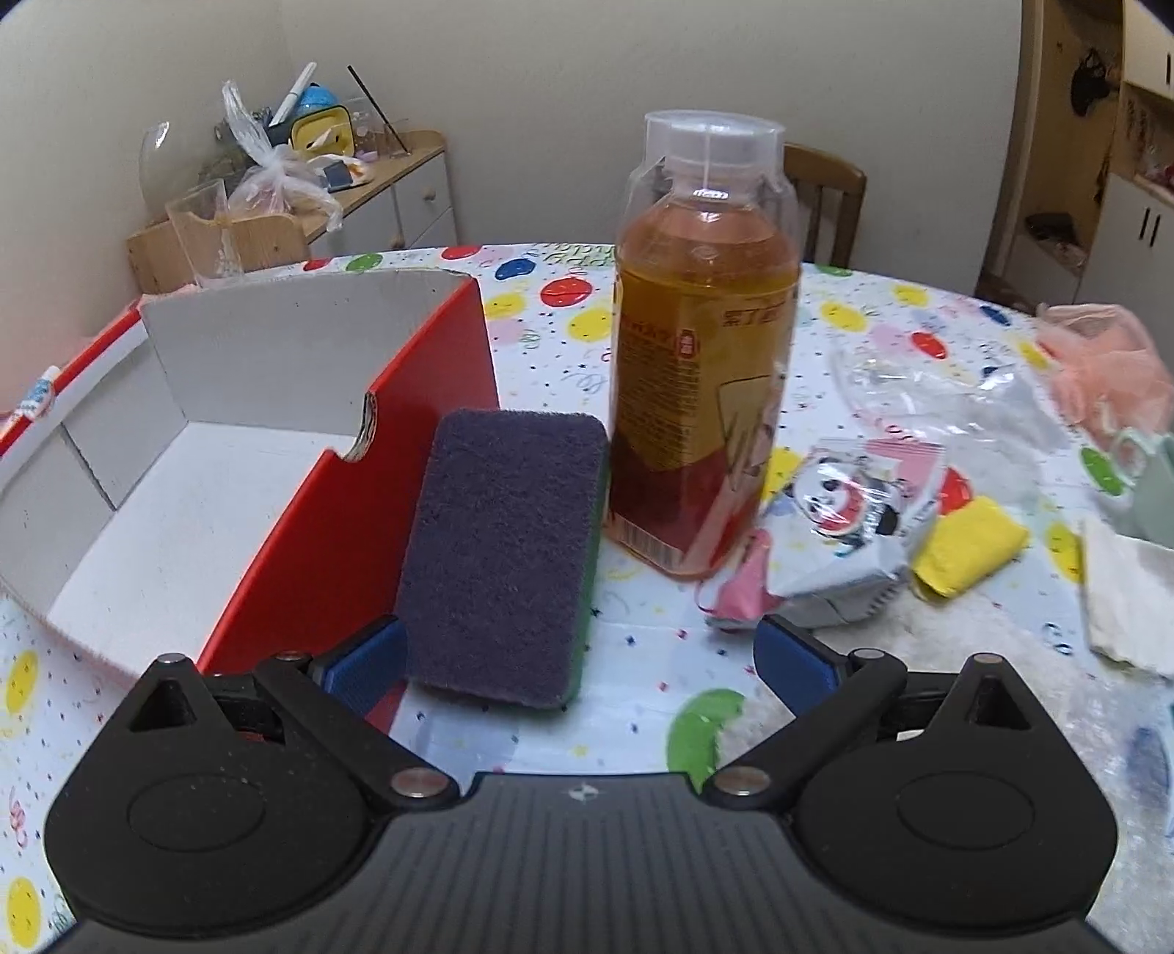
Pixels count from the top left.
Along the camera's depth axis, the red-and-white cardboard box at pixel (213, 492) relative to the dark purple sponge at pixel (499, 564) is farther.
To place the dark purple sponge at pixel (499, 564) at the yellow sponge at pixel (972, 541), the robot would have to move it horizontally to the right in the image.
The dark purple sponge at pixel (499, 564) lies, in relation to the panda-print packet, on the left side of it in the image.
